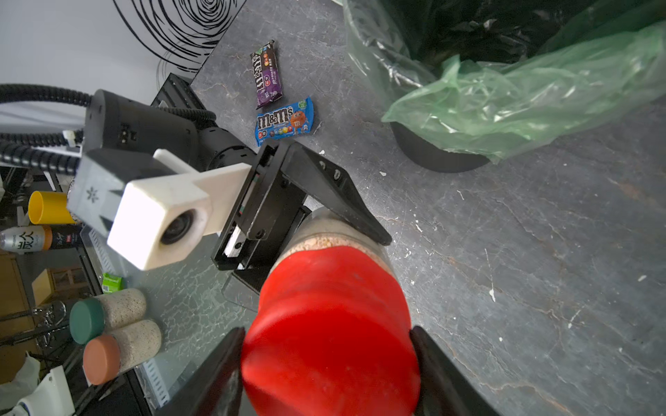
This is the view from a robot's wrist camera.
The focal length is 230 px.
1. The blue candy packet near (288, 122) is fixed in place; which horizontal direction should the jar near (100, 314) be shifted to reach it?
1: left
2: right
2
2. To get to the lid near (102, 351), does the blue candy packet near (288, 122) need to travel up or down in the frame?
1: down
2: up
1
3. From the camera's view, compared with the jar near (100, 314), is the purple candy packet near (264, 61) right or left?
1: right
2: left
1
